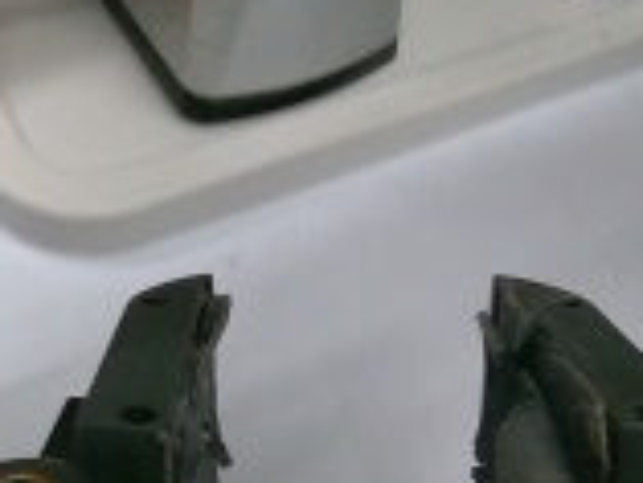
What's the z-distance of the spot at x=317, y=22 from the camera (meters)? 0.161 m
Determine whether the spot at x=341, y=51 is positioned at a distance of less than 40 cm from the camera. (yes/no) yes
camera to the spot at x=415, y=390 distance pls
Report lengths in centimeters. 15.7 cm
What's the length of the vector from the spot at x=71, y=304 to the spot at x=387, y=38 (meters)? 0.080 m
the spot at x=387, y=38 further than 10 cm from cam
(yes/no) yes
